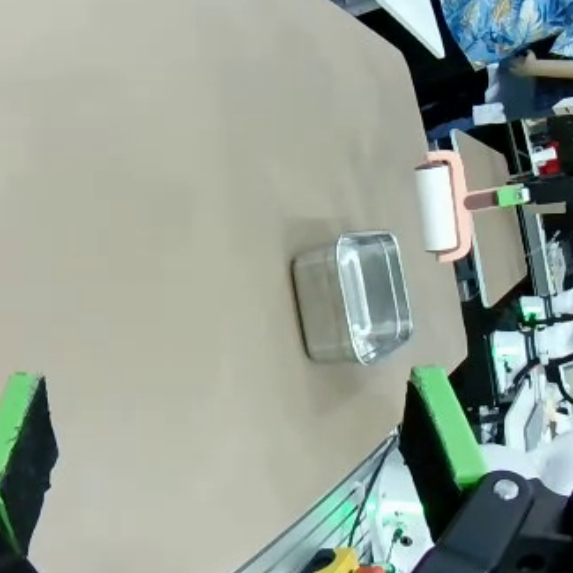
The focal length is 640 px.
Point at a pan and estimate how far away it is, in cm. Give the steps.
Pixel: (353, 295)
Endpoints: (339, 236), (362, 364)
Size in pixels = sqrt((362 - 339)**2 + (364 - 236)**2) = 130 px
Actual size ~ 12.1 cm
Distance from the camera = focal length * actual size / size in pixels = 640 * 12.1 / 130 = 59.6 cm
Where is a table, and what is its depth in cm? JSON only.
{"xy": [11, 129], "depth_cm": 36.3}
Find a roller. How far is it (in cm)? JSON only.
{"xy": [432, 212], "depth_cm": 73.8}
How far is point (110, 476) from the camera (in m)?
0.36
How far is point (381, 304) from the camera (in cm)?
68.7
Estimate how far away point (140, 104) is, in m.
0.47
